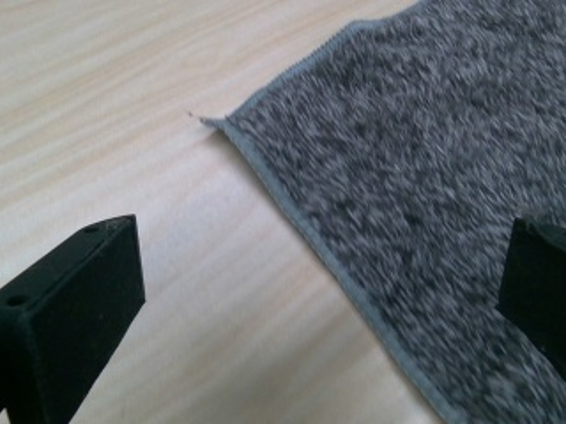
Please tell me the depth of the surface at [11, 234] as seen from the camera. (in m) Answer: 0.137 metres
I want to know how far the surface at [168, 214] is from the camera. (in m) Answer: 0.143 metres
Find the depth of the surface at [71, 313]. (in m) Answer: 0.066 metres
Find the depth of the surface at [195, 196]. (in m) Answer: 0.147 metres
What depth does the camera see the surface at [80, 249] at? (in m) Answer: 0.074 metres
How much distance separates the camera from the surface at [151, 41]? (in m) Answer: 0.174 metres
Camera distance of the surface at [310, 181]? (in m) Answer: 0.152 metres
